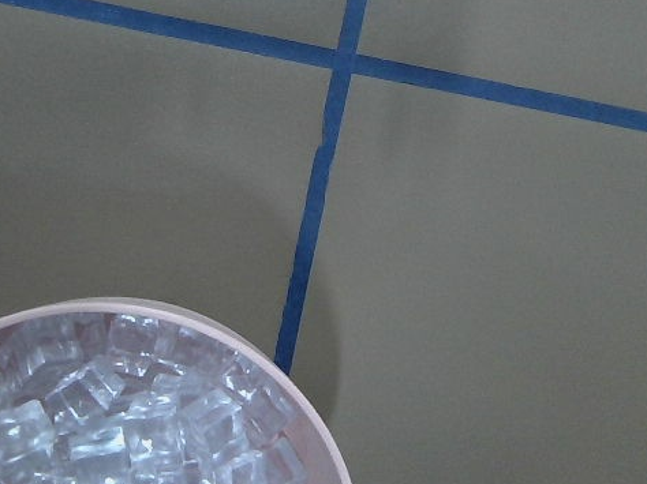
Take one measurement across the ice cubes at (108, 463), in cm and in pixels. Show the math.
Physical span ≈ 2.4 cm
Endpoints: (70, 471), (129, 459)
Span in the image = √((129 − 70)² + (471 − 459)²) = 60 px
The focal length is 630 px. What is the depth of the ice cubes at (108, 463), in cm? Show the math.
Depth = focal length × physical span ÷ span in the image = 630 × 2.4 ÷ 60 = 25.2 cm
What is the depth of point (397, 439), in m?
0.343
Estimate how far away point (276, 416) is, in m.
0.283
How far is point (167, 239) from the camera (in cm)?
32.9
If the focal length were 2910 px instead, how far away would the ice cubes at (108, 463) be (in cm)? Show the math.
Depth = focal length × physical span ÷ span in the image = 2910 × 2.4 ÷ 60 = 116.4 cm
